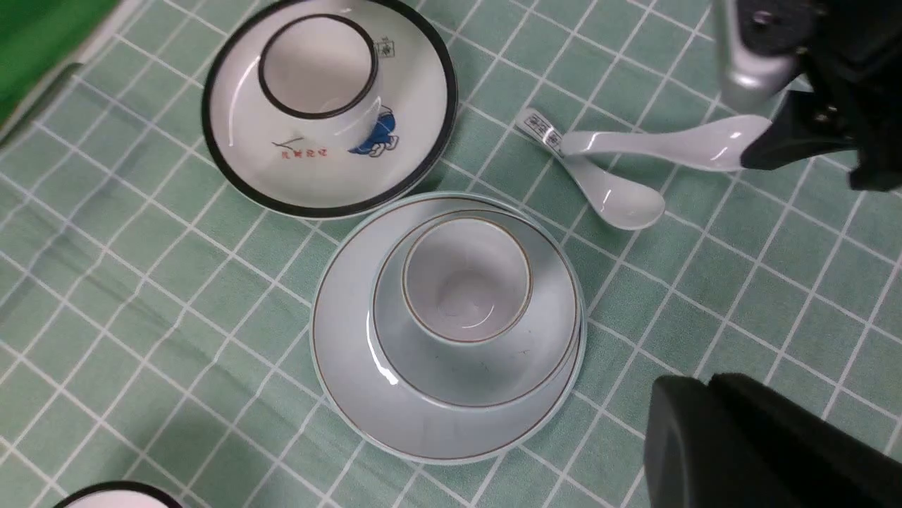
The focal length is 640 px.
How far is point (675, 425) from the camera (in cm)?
10.0
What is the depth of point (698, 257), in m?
0.439
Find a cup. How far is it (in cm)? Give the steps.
Pixel: (318, 73)
Edges: (261, 87), (377, 78)
Span in the image = sqrt((377 - 261)^2 + (87 - 78)^2) = 116 px
Physical span: about 7.4 cm
Depth = focal length * physical span / span in the image = 640 * 7.4 / 116 = 40.8 cm
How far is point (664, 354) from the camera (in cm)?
42.0
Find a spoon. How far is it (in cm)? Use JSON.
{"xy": [628, 203], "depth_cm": 43.7}
